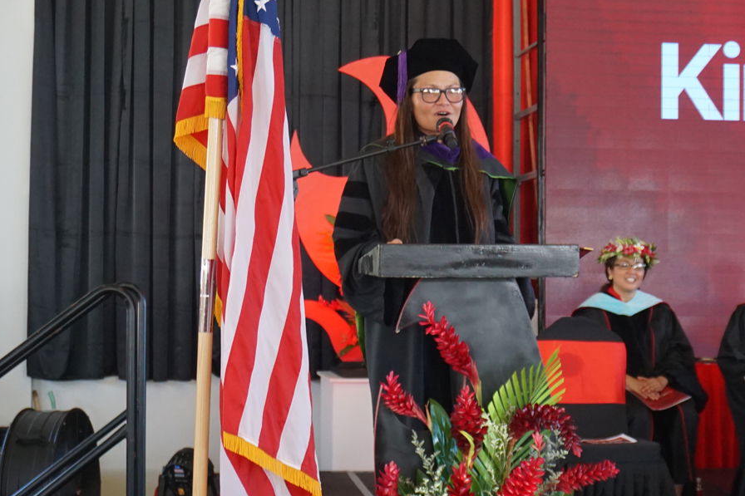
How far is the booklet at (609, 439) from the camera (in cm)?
600.0
